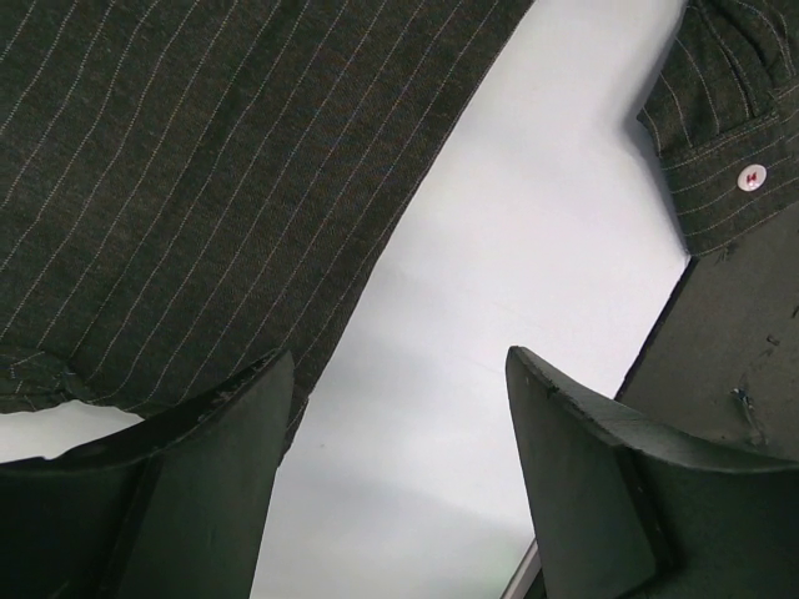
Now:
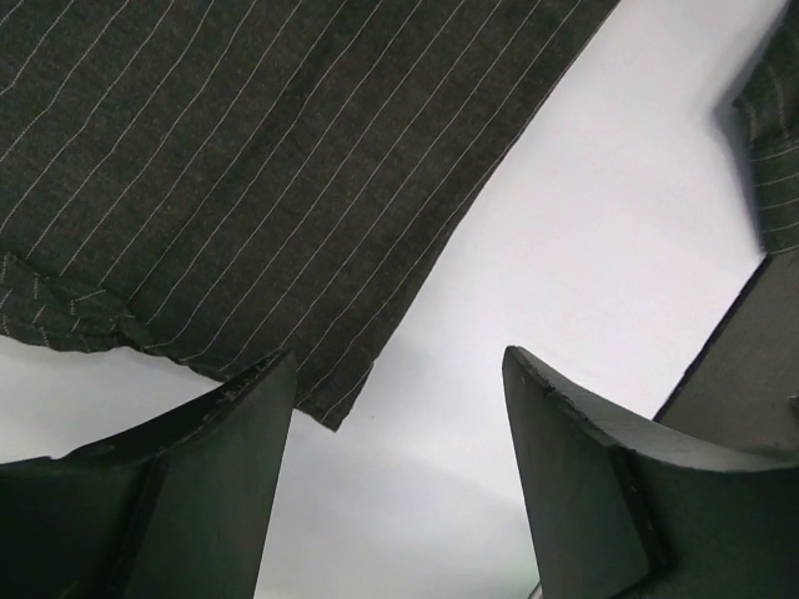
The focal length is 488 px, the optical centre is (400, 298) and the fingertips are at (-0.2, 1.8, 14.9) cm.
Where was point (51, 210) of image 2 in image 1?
out of view
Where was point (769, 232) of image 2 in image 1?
[690, 236]
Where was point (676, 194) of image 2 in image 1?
[595, 206]
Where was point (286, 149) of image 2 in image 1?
[205, 202]
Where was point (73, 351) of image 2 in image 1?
[19, 411]
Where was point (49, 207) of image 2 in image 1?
out of view
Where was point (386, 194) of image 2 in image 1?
[307, 234]
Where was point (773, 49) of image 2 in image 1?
[669, 63]
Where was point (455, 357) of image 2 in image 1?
[395, 382]
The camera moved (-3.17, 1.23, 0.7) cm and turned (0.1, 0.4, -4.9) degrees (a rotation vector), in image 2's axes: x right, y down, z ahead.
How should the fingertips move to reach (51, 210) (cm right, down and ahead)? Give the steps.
Match in image 1: out of view, so can't triangulate
Estimated depth ≈ 17.4 cm
Right of the camera = (x − centre x) × depth / focal length = (51 − 400) × 17.4 / 488 = -12.4 cm
Down from the camera = (y − centre y) × depth / focal length = (210 − 298) × 17.4 / 488 = -3.1 cm
Offset = (right, down, depth) − fingertips = (-12.4, -3.1, 17.4) − (-0.2, 1.8, 14.9) = (-12.2, -4.9, 2.5) cm
Between the fingers? no
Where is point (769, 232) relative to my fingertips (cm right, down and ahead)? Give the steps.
Match in image 1: (690, 236)
Lens distortion: small
Corrected for the turn = (690, 236) rotated by (-0.1, -0.4, 4.9) degrees = (690, 262)
Parallax in x = 690 − 769 = -79 px
Pixels from centre = 690 − 400 = 290 px
Depth = (focal length × move right − pixels from centre × move ahead) / parallax = (488 × (-3.17) − 290 × 0.7) / (-79) = (-1546.96 − 203) / (-79) = -1749.96 / (-79) = 22.2 cm
Right of the camera ≈ 17.1 cm
Down from the camera ≈ -3.0 cm
Offset = (right, down, depth) − fingertips = (17.1, -3.0, 22.2) − (-0.2, 1.8, 14.9) = (17.3, -4.8, 7.3) cm
Between the fingers? no
